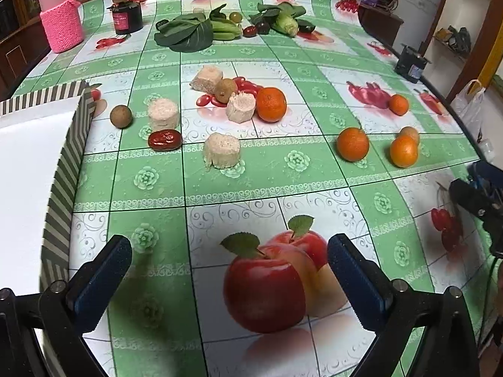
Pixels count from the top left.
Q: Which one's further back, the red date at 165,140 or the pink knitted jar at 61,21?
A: The pink knitted jar
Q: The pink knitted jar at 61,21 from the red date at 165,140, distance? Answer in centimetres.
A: 36.9 centimetres
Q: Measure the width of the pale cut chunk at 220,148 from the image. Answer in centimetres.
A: 2.8 centimetres
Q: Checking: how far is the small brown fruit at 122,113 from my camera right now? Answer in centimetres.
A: 19.2 centimetres
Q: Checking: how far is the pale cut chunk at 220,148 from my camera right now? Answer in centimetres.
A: 17.5 centimetres
